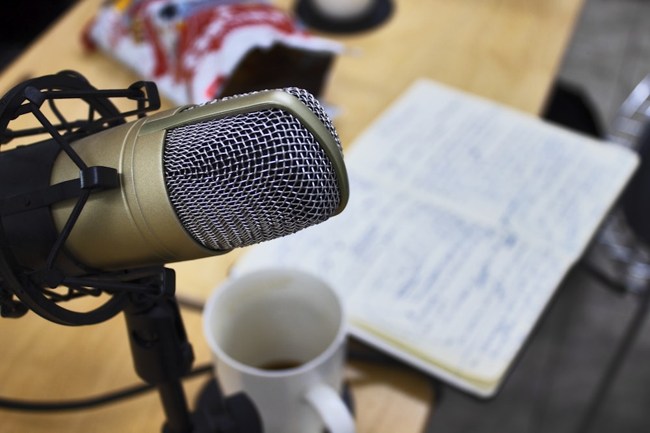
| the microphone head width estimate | 5.6 cm |
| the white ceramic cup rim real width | 7.6 cm |
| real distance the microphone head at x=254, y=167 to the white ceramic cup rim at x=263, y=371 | 17.1 cm |
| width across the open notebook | 21.5 cm |
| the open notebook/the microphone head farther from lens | The open notebook |
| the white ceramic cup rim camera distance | 52.6 cm |
